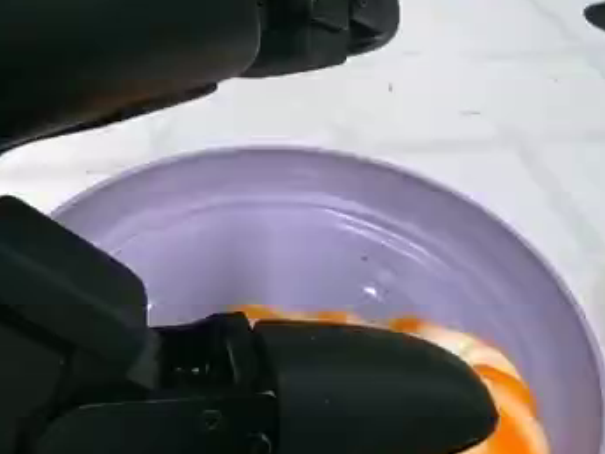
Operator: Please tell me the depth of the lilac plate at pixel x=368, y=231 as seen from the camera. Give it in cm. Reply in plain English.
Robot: Measured from the camera, the lilac plate at pixel x=368, y=231 is 28.7 cm away.
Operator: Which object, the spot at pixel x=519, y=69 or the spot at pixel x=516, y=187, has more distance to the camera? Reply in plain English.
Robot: Of the spot at pixel x=519, y=69 and the spot at pixel x=516, y=187, the one farther from the camera is the spot at pixel x=519, y=69.
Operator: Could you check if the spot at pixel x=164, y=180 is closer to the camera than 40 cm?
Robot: Yes
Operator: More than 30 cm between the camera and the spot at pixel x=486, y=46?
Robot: Yes
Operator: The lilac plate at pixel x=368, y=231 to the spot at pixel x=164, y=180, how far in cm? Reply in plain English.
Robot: The distance from the lilac plate at pixel x=368, y=231 to the spot at pixel x=164, y=180 is 8.5 cm.
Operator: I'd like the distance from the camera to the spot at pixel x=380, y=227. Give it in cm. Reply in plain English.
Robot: The spot at pixel x=380, y=227 has a depth from the camera of 28.8 cm.
